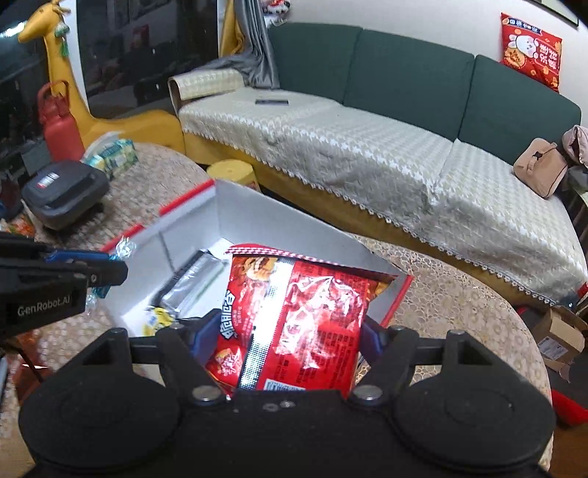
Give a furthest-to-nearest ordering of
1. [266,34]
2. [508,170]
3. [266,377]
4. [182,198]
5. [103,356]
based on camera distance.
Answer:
[266,34] → [508,170] → [182,198] → [266,377] → [103,356]

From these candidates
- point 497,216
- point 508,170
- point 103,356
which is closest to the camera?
point 103,356

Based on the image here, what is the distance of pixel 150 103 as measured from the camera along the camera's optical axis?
5.084 ft

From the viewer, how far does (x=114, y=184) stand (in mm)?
563

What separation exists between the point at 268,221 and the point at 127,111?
182.5cm

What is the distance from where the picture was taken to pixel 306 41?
1244 mm

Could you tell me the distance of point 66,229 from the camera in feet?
1.450

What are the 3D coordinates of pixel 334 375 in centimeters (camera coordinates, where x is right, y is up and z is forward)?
(2.2, -5.9, 11.8)

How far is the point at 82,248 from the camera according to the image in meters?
0.404

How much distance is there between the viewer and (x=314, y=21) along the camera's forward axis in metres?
1.266

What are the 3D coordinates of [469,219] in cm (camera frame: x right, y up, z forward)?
(54.7, 9.4, 69.3)

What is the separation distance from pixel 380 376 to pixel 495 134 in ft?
4.568

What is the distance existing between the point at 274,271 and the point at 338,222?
3.039 ft

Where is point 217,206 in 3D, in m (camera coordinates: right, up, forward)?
(-0.101, 0.063, 0.379)

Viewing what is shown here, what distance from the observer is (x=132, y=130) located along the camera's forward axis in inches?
41.56

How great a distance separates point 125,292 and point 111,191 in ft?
1.218

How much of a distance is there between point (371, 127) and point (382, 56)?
51.7cm

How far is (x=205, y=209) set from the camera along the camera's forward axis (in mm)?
362

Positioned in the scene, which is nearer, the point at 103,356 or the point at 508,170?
the point at 103,356

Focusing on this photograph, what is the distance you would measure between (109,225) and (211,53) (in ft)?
5.669

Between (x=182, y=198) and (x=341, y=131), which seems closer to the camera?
(x=182, y=198)

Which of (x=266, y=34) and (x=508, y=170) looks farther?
(x=266, y=34)

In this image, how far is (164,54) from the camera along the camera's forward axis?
1.415m
